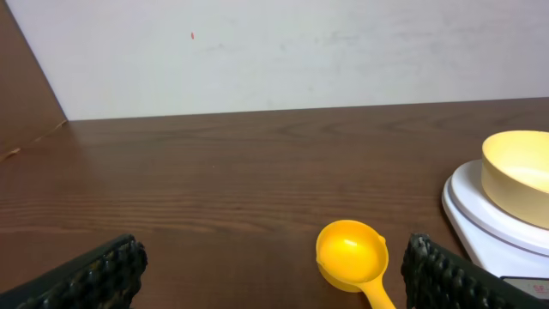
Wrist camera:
Along the gripper's pointing direction, the white scale at 506,244 lies ahead of the fingertips by 0.118 metres.
The gap between the jaw tips and the yellow scoop at 352,248 is about 0.218 metres.
